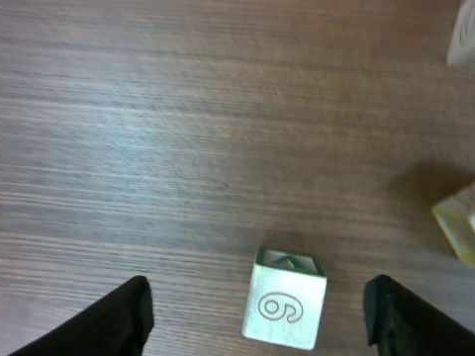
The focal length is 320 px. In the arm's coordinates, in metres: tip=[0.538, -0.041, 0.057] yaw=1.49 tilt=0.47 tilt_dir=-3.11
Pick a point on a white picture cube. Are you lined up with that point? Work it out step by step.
White picture cube: at (288, 282)
Spot straight below the gripper: (267, 262)
Offset right in the image ≈ 0.008 m
Offset up in the image ≈ -0.007 m
Image right, in the arm's axes = (cos(yaw), sin(yaw)) = (cos(1.49), sin(1.49)) = (0.081, 0.997)
Image up, in the arm's axes = (-sin(yaw), cos(yaw)) = (-0.997, 0.081)
Move = offset right × image right + offset up × image up = 0.008 × (0.081, 0.997) + (-0.007) × (-0.997, 0.081) = (0.008, 0.007) m
Target = tip + move = (0.538, -0.041) + (0.008, 0.007) = (0.546, -0.034) m
Distance to move = √(0.008² + 0.007²) = 0.011 m
Lined up (within 0.02 m)? 0.011 < 0.02, so yes
